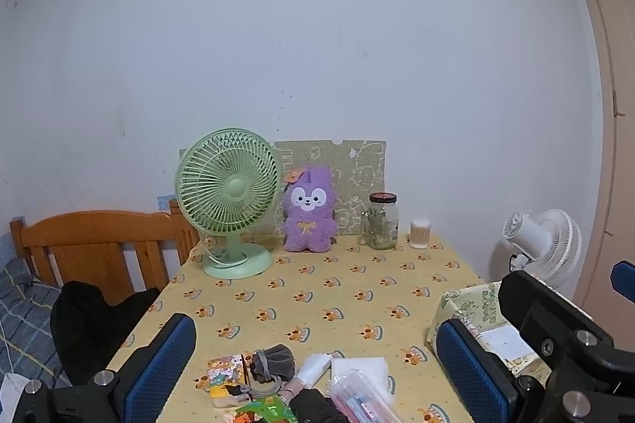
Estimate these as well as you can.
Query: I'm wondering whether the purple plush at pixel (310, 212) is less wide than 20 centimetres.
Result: yep
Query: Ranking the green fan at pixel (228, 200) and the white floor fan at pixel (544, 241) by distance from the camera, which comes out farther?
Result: the white floor fan
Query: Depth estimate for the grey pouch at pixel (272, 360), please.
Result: around 35.0 centimetres
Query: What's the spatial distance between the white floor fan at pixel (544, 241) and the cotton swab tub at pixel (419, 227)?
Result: around 44.3 centimetres
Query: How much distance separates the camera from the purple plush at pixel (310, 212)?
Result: around 75.0 centimetres
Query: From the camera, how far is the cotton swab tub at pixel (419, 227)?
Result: around 75.6 centimetres
